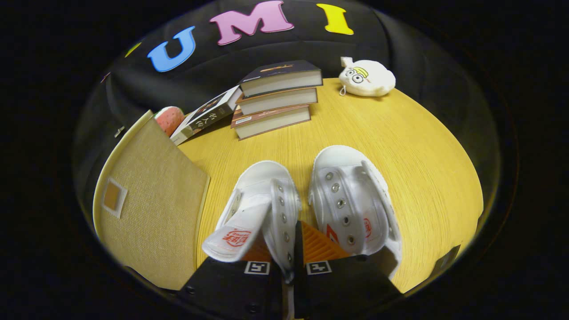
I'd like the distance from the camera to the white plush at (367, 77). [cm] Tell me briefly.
The depth of the white plush at (367, 77) is 28 centimetres.
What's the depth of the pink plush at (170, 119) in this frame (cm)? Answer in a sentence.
The pink plush at (170, 119) is at a depth of 41 centimetres.
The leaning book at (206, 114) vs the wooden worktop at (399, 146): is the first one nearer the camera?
No
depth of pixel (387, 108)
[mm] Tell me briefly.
In camera coordinates, pixel (387, 108) has a depth of 278 millimetres.
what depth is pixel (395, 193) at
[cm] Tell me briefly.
Along the camera's viewing axis, pixel (395, 193) is 15 centimetres out.
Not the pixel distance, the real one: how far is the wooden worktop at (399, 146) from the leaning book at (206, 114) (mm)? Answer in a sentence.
A string stretched from the wooden worktop at (399, 146) to the leaning book at (206, 114) would measure 426 millimetres.
